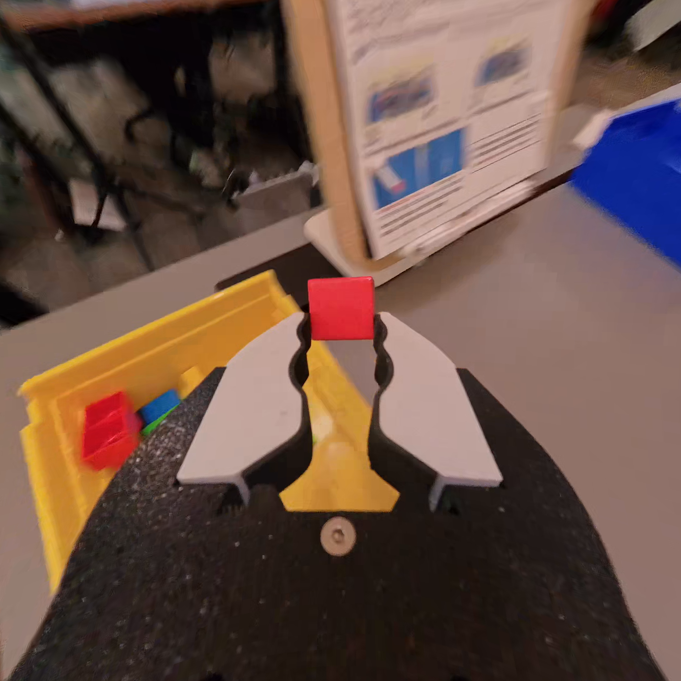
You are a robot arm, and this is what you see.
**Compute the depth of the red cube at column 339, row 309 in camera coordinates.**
13.3 centimetres

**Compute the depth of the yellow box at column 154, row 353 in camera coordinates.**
26.1 centimetres

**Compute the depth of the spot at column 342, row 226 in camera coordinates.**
25.7 centimetres

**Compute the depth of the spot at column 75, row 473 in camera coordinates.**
21.0 centimetres

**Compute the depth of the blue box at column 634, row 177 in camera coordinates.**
45.1 centimetres

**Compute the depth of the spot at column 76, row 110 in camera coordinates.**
189.8 centimetres

